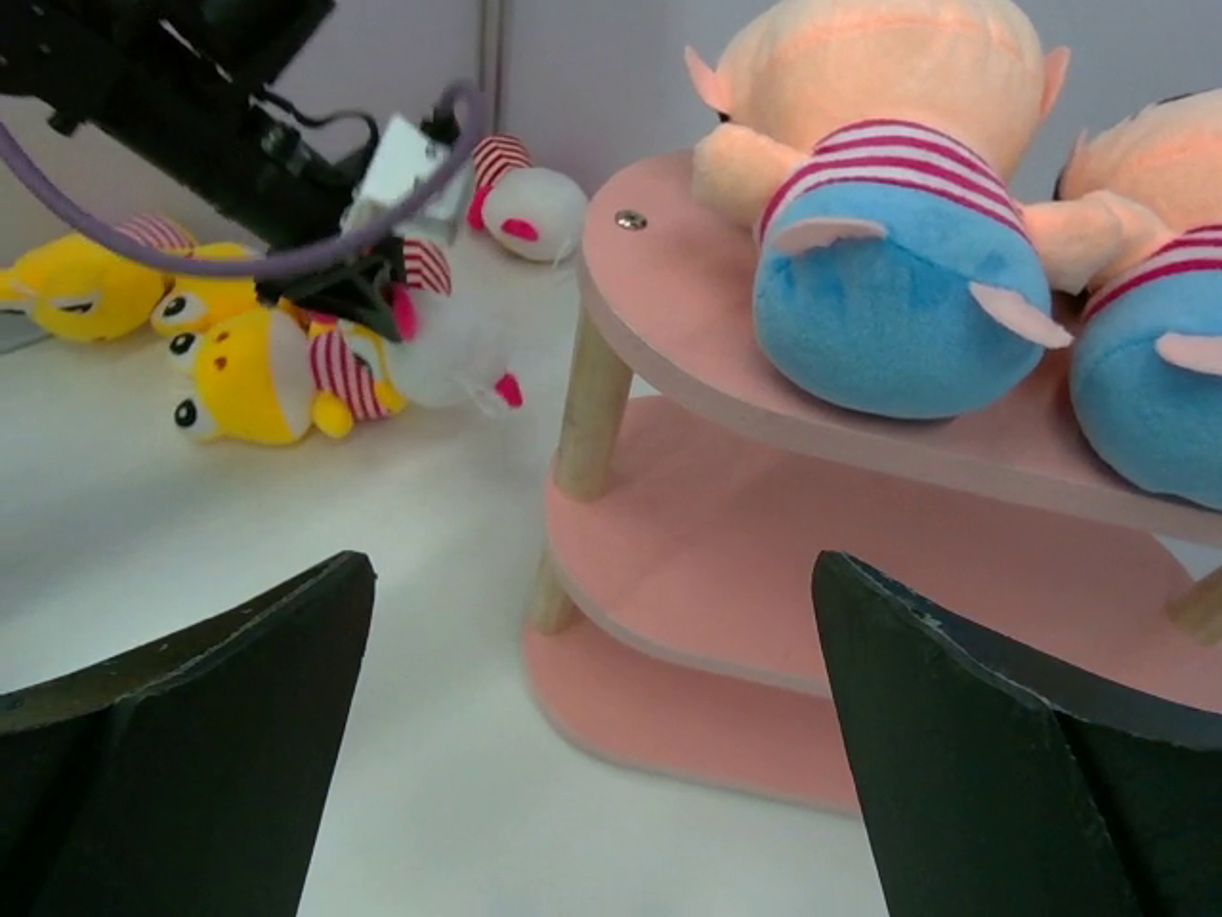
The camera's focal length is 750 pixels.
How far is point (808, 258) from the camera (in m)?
0.208
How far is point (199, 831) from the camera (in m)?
0.085
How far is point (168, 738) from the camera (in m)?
0.079
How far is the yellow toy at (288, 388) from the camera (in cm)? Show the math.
Actual span ≈ 11.0 cm
Opposite edges: (284, 310), (292, 442)
Span in pixels = √((292 - 284)² + (442 - 310)²) = 132 px
Distance from the camera = focal length · actual span / span in pixels = 750 · 11.0 / 132 = 62.5 cm
